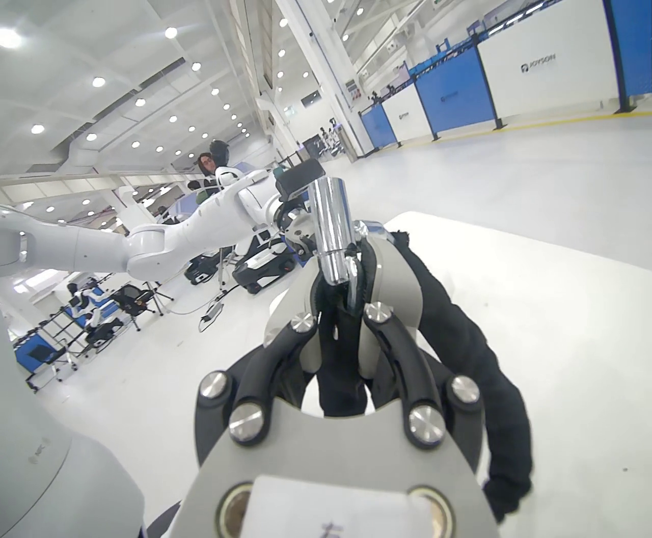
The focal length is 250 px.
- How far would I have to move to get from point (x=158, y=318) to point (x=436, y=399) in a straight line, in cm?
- Around 528.3 cm
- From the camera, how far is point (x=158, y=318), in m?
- Around 4.186 m
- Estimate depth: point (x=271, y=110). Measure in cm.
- Around 597.7 cm
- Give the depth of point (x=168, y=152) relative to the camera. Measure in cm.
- Around 609.2 cm
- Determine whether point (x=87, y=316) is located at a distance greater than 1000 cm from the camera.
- No
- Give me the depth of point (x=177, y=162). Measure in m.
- Around 6.290 m
